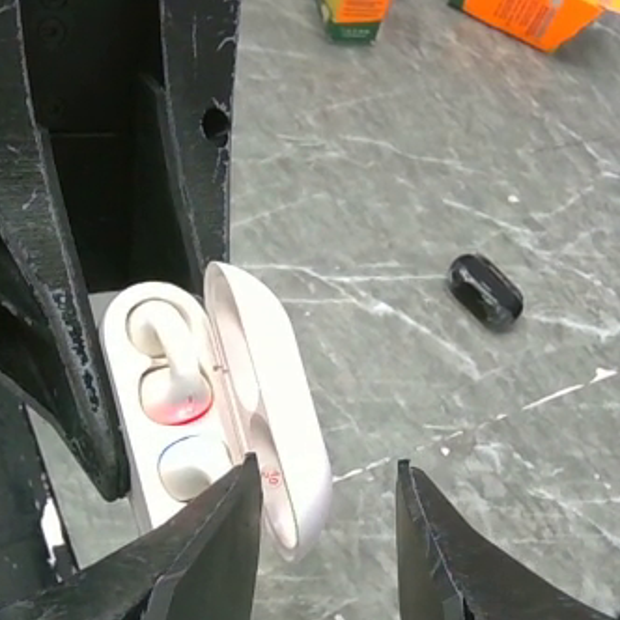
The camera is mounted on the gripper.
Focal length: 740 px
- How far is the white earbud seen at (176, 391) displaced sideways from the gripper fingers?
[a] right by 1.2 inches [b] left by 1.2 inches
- [b]
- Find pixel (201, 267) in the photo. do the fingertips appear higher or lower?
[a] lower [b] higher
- [a]
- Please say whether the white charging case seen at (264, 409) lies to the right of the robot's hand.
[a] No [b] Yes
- [a]
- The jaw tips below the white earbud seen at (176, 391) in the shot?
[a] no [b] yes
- [b]
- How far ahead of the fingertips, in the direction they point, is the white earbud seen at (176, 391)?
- 0.7 inches.
